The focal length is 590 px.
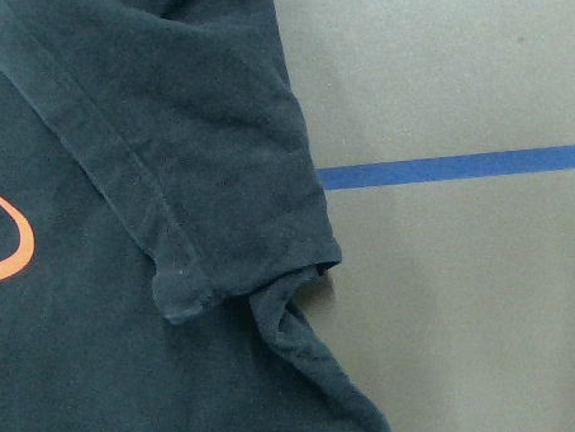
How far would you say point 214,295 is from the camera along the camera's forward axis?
0.224 meters

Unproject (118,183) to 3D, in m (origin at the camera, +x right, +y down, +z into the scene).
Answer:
(-0.074, -0.014, 0.257)

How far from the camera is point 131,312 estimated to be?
0.853ft

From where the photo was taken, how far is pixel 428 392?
9.89 inches

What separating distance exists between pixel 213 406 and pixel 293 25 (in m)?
0.172

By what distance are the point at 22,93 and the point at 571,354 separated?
269mm

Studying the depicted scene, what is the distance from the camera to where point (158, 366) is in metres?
0.258

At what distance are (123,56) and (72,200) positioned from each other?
70 mm

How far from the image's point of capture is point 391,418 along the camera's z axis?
0.253 meters

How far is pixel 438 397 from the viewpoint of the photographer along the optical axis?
0.251 meters

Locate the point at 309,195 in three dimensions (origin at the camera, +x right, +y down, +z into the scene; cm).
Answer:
(0.9, -0.8, 23.3)

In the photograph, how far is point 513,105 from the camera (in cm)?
25.2

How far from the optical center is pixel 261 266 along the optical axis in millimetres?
222

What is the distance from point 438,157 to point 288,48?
83mm

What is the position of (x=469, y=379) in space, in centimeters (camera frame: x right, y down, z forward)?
(7.7, 6.9, 25.0)

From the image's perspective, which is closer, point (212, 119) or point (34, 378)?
point (212, 119)

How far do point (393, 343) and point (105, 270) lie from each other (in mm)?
131

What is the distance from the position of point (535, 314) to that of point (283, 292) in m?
0.110

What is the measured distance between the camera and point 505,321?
24.9cm
